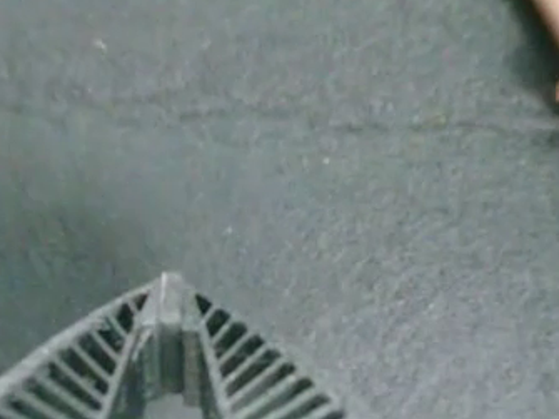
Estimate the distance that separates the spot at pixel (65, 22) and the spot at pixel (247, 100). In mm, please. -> 50 mm.
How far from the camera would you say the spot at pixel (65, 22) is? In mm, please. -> 181 mm.
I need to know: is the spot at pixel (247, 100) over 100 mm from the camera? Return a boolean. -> True
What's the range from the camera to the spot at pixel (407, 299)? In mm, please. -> 160 mm.
